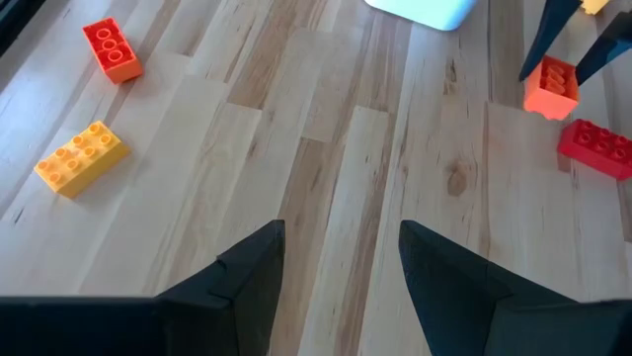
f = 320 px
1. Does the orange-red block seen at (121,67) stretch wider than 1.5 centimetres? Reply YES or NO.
YES
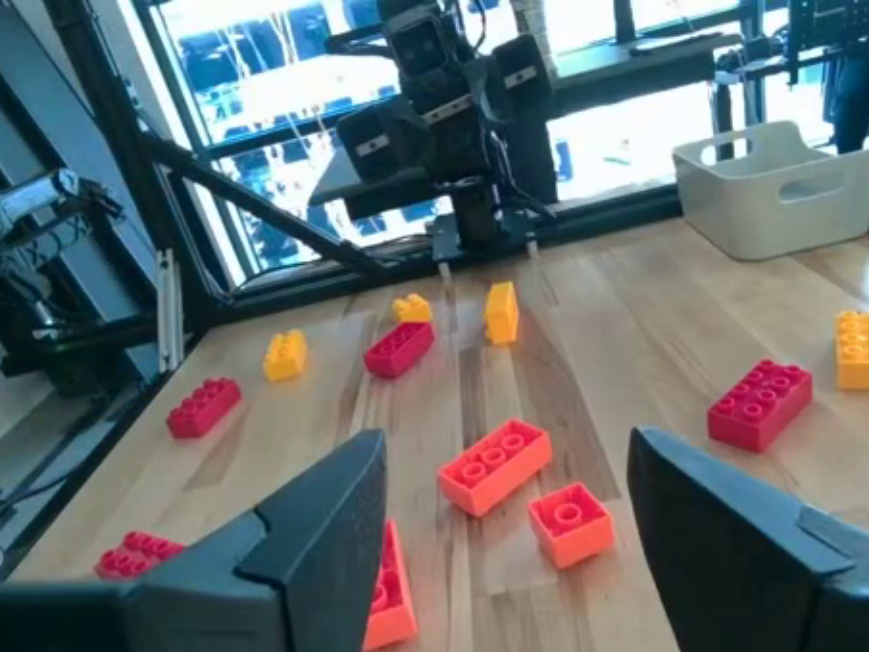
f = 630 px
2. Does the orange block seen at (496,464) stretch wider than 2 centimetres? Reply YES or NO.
YES
